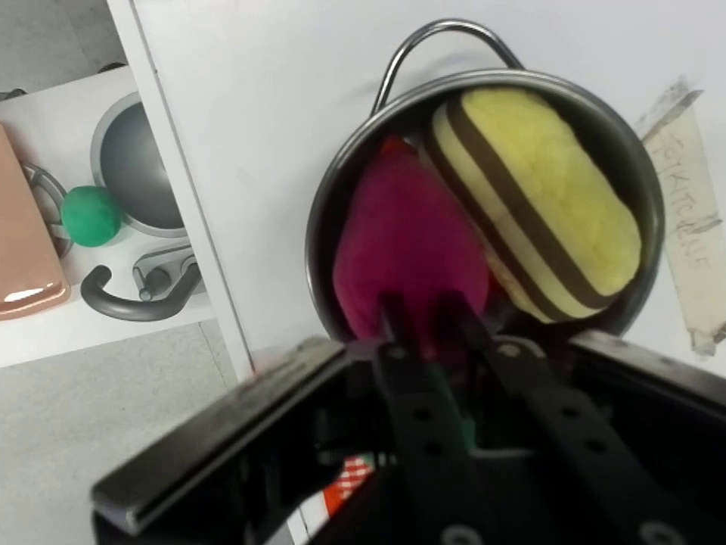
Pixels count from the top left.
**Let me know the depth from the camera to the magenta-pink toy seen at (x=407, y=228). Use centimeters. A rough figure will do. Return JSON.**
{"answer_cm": 17}

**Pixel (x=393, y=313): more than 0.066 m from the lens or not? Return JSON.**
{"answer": true}

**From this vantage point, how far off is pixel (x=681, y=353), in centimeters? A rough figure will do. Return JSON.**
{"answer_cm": 26}

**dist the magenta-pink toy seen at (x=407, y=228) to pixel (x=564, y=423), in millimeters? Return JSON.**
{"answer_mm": 87}

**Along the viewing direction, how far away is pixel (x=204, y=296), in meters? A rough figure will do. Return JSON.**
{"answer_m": 0.63}

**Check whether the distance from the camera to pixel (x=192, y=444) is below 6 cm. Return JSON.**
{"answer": false}

